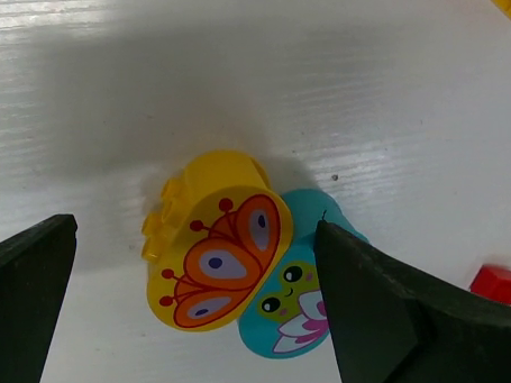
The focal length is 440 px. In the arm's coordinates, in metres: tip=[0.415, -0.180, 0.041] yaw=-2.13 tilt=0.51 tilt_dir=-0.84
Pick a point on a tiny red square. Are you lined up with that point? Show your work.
Tiny red square: pixel (495, 282)
Where the gripper would land: (192, 228)
Gap right in the image ≈ 0.144 m
Gap up in the image ≈ -0.049 m
Image right, in the arm's axes = (cos(yaw), sin(yaw)) = (cos(-2.13), sin(-2.13)) = (-0.531, -0.848)
Image up, in the arm's axes = (-sin(yaw), cos(yaw)) = (0.848, -0.531)
Move = gap right * image right + gap up * image up = 0.144 * (-0.531, -0.848) + (-0.049) * (0.848, -0.531) = (-0.118, -0.096) m
Goal = tip + move = (0.415, -0.180) + (-0.118, -0.096) = (0.297, -0.276) m
Length of the move = sqrt((-0.118)^2 + (-0.096)^2) = 0.152 m
Lined up (within 0.02 m)? 0.152 >= 0.02, so no
